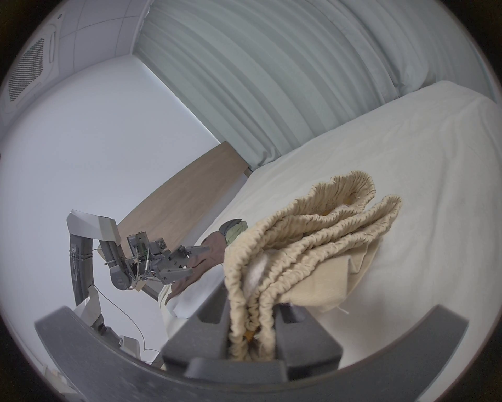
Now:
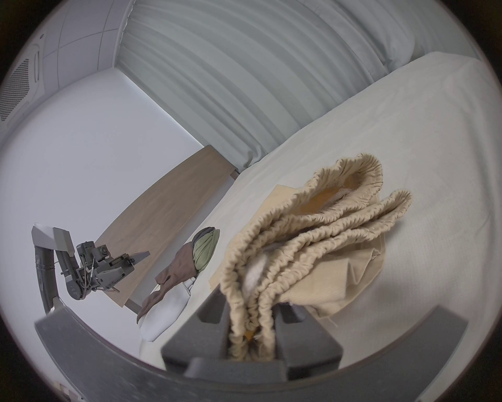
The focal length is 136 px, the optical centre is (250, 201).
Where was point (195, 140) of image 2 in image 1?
[212, 136]
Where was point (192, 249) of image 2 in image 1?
[224, 237]
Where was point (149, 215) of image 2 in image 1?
[170, 204]
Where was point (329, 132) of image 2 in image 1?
[342, 149]
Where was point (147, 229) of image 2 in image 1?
[167, 218]
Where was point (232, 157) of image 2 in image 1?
[247, 155]
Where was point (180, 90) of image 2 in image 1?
[201, 86]
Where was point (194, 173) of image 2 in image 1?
[211, 167]
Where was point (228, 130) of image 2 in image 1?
[245, 130]
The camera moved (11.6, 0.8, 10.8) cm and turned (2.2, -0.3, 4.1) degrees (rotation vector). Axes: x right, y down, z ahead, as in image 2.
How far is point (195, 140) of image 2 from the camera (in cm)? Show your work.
Same point in image 1: (212, 136)
Lens distortion: too large to triangulate
Depth ~ 131.6 cm
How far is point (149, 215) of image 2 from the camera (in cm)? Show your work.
Same point in image 1: (170, 204)
Lens distortion: too large to triangulate
Depth ~ 81.6 cm
